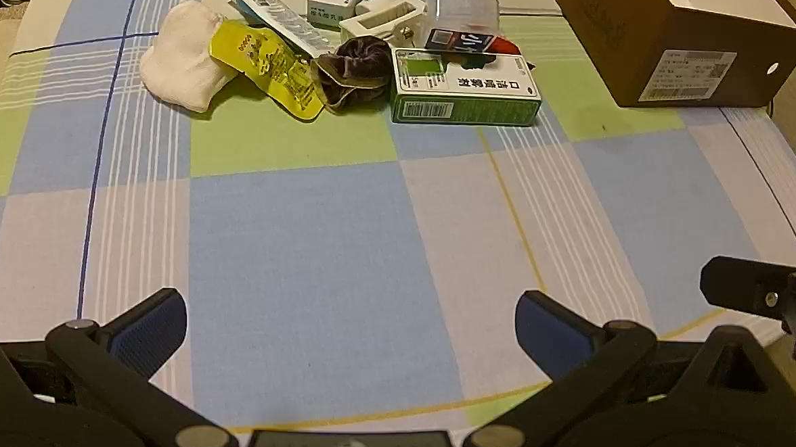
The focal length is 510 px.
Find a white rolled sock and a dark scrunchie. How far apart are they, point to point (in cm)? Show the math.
White rolled sock: at (185, 65), depth ≈ 36.7 cm
Dark scrunchie: at (354, 73), depth ≈ 36.3 cm
Offset in the image plane ≈ 13.0 cm
Depth offset = 36.7 - 36.3 = 0.4 cm
Straight-line distance = √(offset in the image plane² + depth offset²) = √(13.0² + 0.4²) = 13.0 cm
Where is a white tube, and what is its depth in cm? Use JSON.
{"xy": [276, 14], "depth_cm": 42.7}
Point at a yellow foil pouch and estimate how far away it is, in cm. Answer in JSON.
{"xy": [273, 68], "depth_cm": 38.7}
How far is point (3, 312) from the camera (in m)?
0.262
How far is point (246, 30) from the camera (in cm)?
38.4
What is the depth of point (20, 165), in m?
0.332
